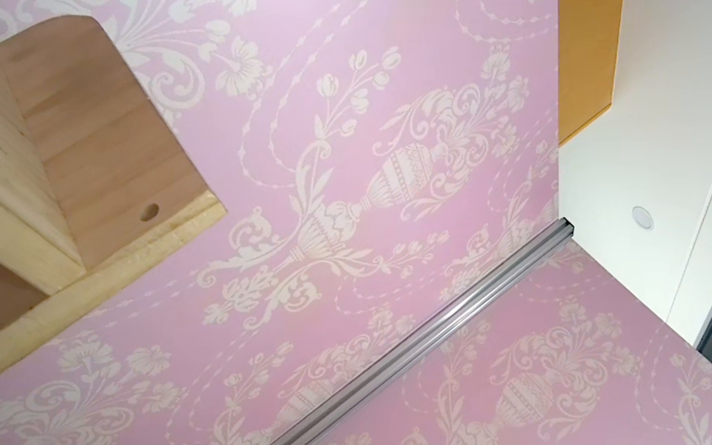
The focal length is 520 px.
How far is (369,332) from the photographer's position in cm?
83.7

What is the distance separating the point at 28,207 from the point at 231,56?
1.069ft

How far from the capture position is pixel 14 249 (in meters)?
0.193

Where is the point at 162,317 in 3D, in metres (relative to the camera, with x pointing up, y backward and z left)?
(-0.103, -0.619, 0.204)

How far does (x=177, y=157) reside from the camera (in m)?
0.235

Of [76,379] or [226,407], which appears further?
[226,407]

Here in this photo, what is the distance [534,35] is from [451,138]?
16.1 cm

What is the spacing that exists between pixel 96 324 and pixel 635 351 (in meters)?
0.757

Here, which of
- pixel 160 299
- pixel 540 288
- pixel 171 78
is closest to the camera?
pixel 171 78

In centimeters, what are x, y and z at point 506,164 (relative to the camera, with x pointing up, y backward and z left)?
(8.2, -78.2, -23.2)

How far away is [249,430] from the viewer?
81.8 cm

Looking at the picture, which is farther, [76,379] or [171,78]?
[76,379]

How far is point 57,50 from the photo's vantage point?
1.060 feet

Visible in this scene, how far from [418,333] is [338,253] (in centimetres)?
28.2

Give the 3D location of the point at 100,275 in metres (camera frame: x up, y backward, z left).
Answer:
(-0.020, -0.212, 0.089)

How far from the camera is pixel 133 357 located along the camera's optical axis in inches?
24.77

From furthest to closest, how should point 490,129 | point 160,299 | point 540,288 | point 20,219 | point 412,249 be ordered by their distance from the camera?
1. point 540,288
2. point 412,249
3. point 490,129
4. point 160,299
5. point 20,219

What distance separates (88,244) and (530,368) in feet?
2.497

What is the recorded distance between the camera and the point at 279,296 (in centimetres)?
69.3

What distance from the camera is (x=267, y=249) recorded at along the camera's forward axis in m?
0.640

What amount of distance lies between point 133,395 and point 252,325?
14.9cm

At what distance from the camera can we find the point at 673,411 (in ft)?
2.329

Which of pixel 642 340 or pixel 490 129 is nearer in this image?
pixel 490 129
